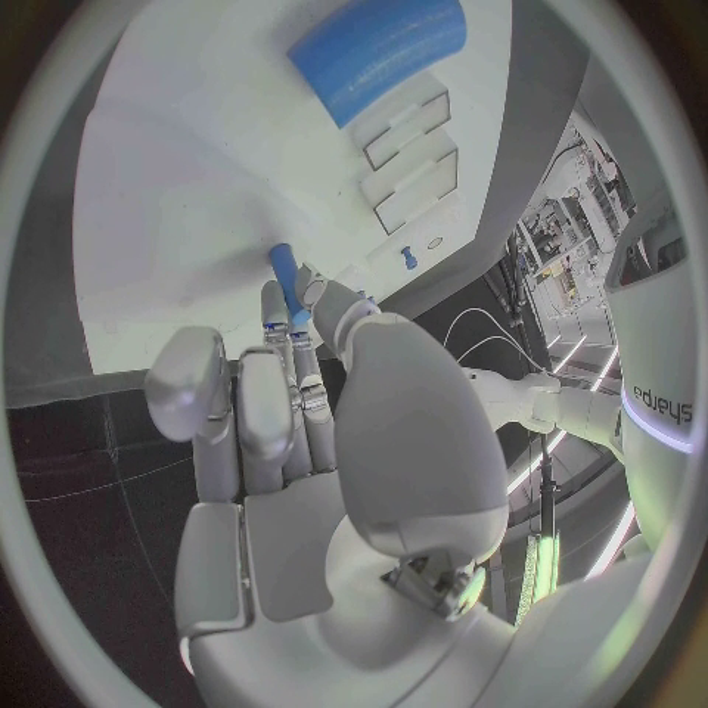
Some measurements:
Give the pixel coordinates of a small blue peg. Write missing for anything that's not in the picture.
283,282
